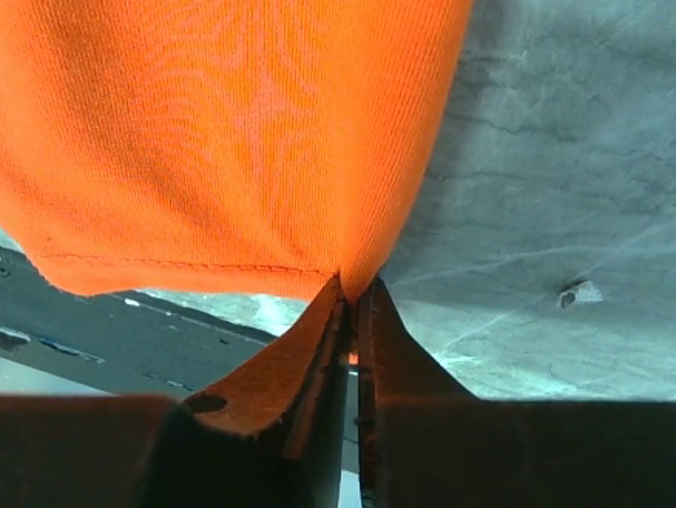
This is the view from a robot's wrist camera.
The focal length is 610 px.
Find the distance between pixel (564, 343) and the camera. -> 5.7in
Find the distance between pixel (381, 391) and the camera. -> 3.2in
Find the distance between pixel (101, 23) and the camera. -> 3.8in
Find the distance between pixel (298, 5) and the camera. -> 3.4in
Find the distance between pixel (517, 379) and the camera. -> 6.7in
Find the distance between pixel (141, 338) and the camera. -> 9.3in
